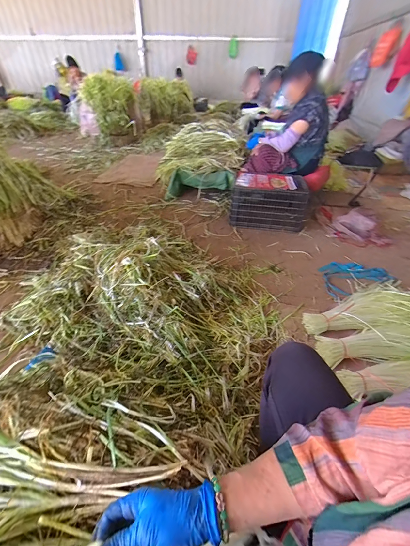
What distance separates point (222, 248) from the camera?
57.87 inches

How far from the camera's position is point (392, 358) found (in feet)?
2.93

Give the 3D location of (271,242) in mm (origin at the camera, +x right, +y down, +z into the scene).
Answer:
(415, -188, 1548)

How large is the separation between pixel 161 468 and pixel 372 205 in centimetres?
234.3

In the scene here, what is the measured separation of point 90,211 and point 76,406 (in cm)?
153.4

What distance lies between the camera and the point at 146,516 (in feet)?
0.89

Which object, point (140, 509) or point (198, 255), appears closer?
point (140, 509)

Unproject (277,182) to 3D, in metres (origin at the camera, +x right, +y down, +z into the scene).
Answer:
(0.472, -0.589, 1.628)

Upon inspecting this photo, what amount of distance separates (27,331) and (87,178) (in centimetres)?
168.0

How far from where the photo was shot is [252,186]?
1561 millimetres

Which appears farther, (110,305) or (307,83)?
(307,83)

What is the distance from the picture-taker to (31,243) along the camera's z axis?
1385mm

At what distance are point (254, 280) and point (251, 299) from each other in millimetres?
145

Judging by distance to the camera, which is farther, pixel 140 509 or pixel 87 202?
pixel 87 202

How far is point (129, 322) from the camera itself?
0.95m

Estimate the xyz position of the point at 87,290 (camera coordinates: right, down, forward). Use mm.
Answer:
(-472, 72, 1004)

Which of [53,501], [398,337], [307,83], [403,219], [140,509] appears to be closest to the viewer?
[140,509]

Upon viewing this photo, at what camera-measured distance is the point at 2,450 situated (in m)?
0.41

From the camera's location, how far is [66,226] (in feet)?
4.94

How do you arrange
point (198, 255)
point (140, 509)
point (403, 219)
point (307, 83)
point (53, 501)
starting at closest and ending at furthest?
1. point (140, 509)
2. point (53, 501)
3. point (198, 255)
4. point (307, 83)
5. point (403, 219)

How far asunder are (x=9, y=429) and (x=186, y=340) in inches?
19.72

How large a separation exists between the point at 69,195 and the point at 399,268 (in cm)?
224.5

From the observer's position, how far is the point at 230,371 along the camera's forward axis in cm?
84.3
